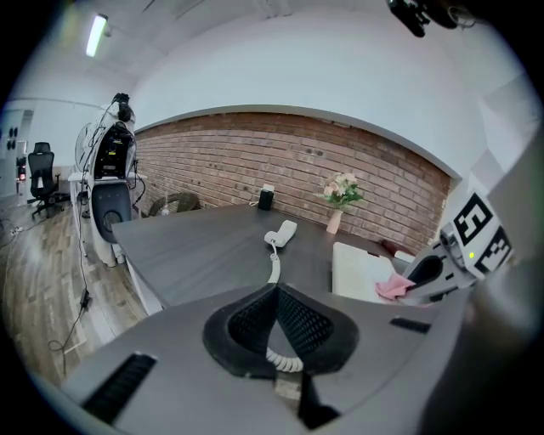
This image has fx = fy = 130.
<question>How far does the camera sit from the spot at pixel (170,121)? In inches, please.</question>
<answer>approx. 40.7 in</answer>
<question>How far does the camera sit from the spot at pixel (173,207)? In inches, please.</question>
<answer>approx. 43.4 in</answer>
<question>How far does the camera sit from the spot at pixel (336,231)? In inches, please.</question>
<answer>approx. 26.2 in</answer>
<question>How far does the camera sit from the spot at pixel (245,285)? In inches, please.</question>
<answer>approx. 7.6 in</answer>
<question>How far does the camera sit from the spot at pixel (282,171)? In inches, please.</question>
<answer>approx. 33.1 in</answer>
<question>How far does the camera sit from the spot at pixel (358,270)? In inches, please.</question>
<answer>approx. 8.5 in</answer>
